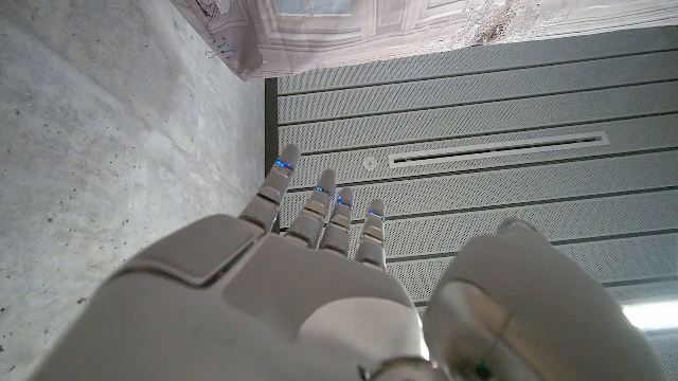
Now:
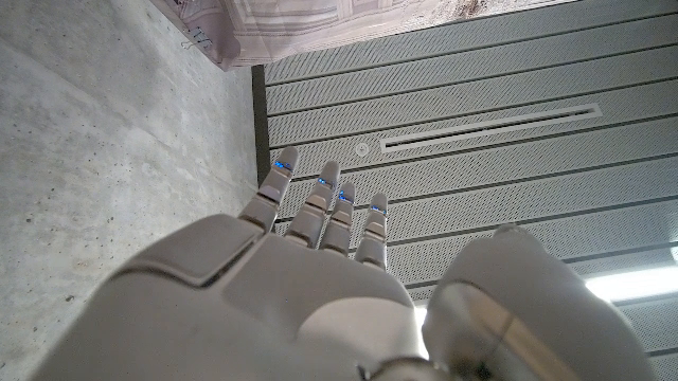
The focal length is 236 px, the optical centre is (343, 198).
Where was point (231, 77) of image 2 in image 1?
[246, 86]
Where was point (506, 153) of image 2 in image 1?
[514, 176]
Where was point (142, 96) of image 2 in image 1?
[163, 101]
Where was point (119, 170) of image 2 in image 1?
[137, 173]
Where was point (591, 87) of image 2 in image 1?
[599, 115]
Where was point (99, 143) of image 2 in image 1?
[120, 145]
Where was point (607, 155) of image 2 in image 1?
[615, 183]
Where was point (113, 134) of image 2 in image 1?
[134, 137]
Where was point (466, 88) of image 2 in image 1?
[475, 109]
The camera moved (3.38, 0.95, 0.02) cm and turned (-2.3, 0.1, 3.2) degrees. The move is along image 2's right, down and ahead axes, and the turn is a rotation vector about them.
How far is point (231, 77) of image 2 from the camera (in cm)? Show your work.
Match in image 1: (246, 86)
Lens distortion: small, but non-square pixels can throw off triangulation
Depth by eye ≈ 119.7 cm
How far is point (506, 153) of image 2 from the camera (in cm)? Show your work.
Match in image 1: (514, 176)
Lens distortion: small
With the camera's turn undone = (514, 176) rotated by (2.3, -0.1, -3.2) degrees = (513, 157)
Parallax in x = 513 - 506 = 7 px, too small to triangulate
Depth by eye ≈ 128.9 cm
